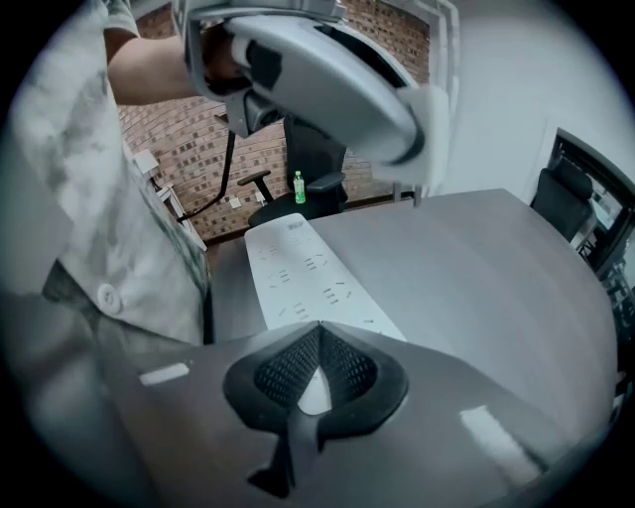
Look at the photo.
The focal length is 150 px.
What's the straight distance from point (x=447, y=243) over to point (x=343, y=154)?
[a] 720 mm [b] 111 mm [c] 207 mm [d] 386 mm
[a] 720 mm
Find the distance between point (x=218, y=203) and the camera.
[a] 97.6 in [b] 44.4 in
[b] 44.4 in
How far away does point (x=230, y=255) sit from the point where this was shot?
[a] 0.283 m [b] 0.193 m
[b] 0.193 m
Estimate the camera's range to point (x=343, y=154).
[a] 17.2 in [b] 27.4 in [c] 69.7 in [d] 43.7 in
[b] 27.4 in
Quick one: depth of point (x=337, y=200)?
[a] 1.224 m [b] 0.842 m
[b] 0.842 m
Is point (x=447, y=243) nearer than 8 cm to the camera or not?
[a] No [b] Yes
[a] No
